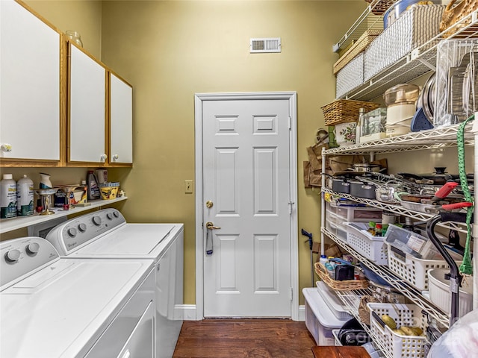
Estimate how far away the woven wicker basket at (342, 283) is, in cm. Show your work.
Edge pixels: (314, 267), (368, 287)
Real size ≈ 40.0 cm
Size in pixels = √((368 − 314)² + (287 − 267)²) = 58 px
Focal length ≈ 240 px
Distance from the camera = focal length × real size / size in pixels = 240 × 40.0 / 58 = 165.5 cm
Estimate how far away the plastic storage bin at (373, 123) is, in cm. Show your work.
Edge pixels: (371, 110), (371, 140)
Real size ≈ 17.9 cm
Size in pixels = 140 − 110 = 30 px
Distance from the camera = focal length × real size / size in pixels = 240 × 17.9 / 30 = 143.2 cm
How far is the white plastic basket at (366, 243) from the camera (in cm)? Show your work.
Edge pixels: (346, 225), (387, 259)
Real size ≈ 32.2 cm
Size in pixels = √((387 − 346)² + (259 − 225)²) = 53 px
Distance from the camera = focal length × real size / size in pixels = 240 × 32.2 / 53 = 145.8 cm
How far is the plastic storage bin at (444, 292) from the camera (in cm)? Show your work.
Edge pixels: (449, 270), (449, 315)
Real size ≈ 16.9 cm
Size in pixels = 315 − 270 = 45 px
Distance from the camera = focal length × real size / size in pixels = 240 × 16.9 / 45 = 90.1 cm
